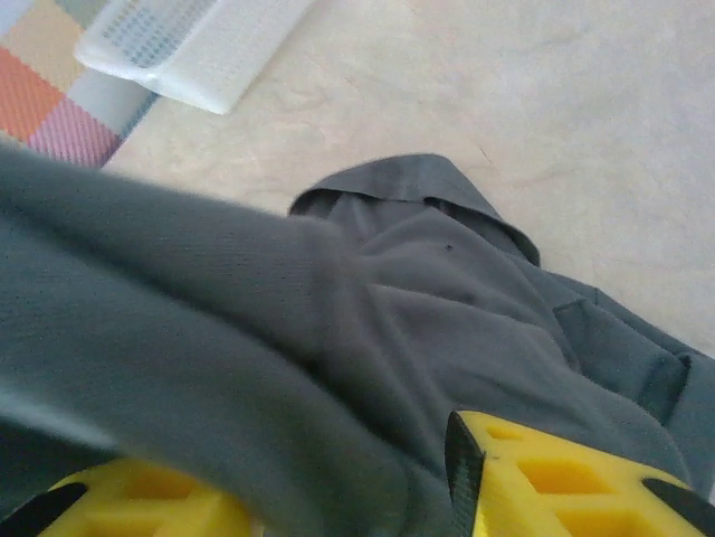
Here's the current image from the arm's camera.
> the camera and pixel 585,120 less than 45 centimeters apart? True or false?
True
